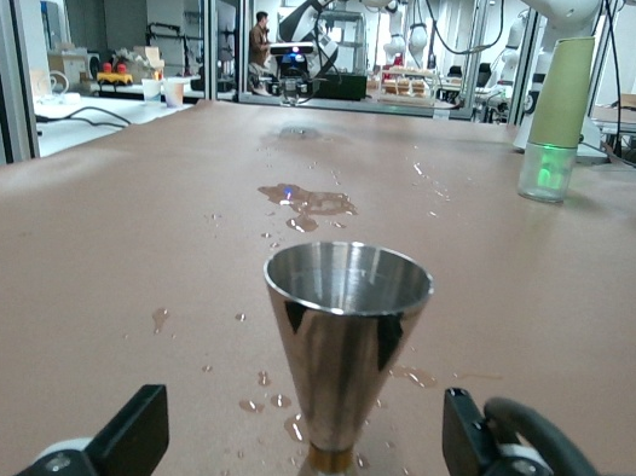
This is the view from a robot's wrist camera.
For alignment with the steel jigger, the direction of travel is right.
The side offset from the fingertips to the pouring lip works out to 2.6 centimeters to the right.
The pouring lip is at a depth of 12.0 centimeters.
